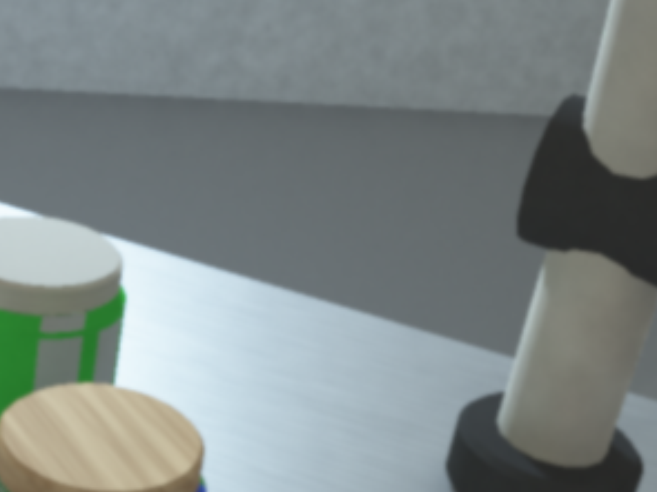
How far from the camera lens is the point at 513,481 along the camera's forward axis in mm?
620

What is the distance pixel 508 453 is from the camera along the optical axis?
2.079 ft

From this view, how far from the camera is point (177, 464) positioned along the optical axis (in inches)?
17.80

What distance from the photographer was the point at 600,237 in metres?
0.584

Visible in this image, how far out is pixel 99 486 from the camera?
0.430 m

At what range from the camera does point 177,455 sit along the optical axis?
457 mm
